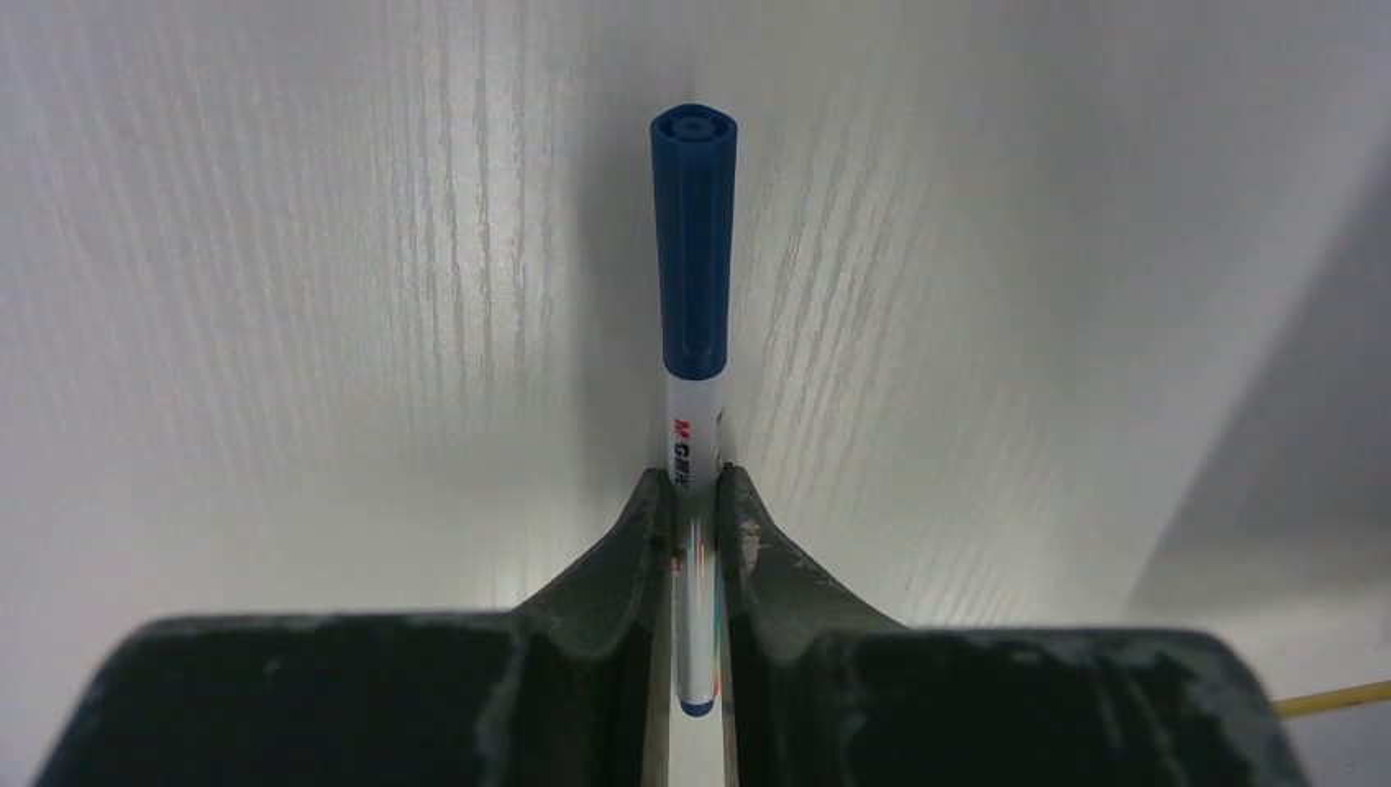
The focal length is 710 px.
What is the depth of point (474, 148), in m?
0.116
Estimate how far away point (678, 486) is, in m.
0.131
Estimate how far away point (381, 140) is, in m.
0.114
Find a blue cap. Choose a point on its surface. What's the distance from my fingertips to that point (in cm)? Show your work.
Where the fingertips would meet: pixel (697, 484), depth ≈ 14.9 cm
Blue cap: pixel (693, 130), depth ≈ 9.3 cm
Forward = object depth − fingertip depth = 9.3 − 14.9 = -5.6 cm
Right of the fingertips ≈ 0.0 cm
Down from the fingertips ≈ -5.3 cm
Distance = √(forward² + right² + down²) = √((-5.6)² + 0.0² + (-5.3)²) = 7.7 cm
